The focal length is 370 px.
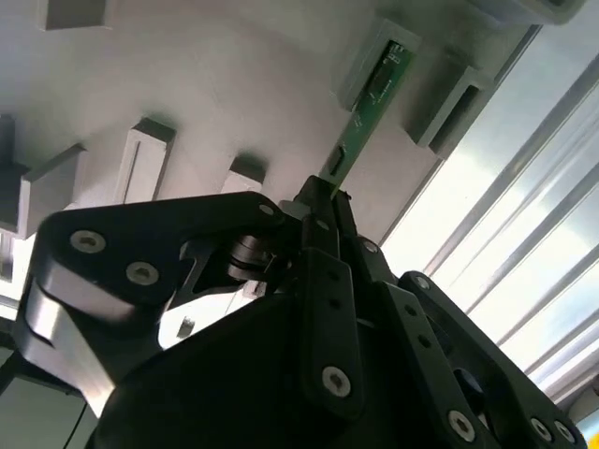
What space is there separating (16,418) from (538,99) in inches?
74.35

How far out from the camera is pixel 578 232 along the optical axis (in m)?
0.205

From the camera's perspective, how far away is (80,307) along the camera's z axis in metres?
0.069

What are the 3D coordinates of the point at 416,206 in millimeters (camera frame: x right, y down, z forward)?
(64, -8, 200)

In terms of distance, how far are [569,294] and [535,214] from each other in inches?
2.72

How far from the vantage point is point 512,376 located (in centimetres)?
9.3

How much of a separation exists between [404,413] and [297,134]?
131mm

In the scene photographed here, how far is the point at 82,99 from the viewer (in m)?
0.169

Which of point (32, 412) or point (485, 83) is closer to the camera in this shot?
point (485, 83)

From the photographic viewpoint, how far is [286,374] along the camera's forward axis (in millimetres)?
70

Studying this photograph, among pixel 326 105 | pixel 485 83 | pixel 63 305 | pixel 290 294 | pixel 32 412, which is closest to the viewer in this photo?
pixel 63 305

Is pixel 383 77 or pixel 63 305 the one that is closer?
pixel 63 305

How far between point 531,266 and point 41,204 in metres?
0.262

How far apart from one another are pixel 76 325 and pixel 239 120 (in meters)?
0.123

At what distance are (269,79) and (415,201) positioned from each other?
9.7 centimetres

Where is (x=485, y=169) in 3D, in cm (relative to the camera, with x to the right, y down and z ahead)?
(9.5, -2.7, 18.8)

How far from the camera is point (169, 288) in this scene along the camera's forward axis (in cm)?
7.4

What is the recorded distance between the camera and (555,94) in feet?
0.551

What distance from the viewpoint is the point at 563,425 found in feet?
0.282

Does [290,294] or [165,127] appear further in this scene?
[165,127]

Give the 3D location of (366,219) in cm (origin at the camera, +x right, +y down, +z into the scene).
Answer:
(3.6, -0.1, 19.8)

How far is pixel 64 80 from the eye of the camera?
0.539ft

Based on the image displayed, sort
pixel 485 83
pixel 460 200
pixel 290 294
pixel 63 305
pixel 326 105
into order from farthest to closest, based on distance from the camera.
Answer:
pixel 460 200
pixel 326 105
pixel 485 83
pixel 290 294
pixel 63 305
